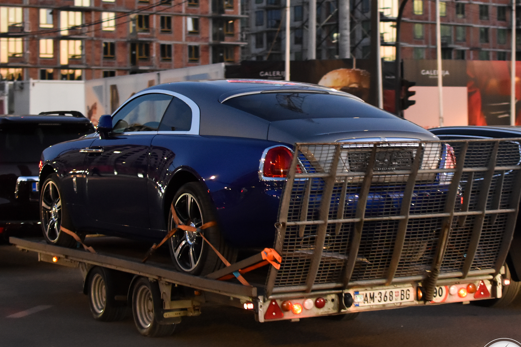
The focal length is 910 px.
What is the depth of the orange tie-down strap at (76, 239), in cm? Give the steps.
Endpoints: (60, 225), (95, 253)
Real size ≈ 41.5 cm
Apparent size = √((95 − 60)² + (253 − 225)²) = 45 px
Depth = focal length × real size / apparent size = 910 × 41.5 / 45 = 839.2 cm
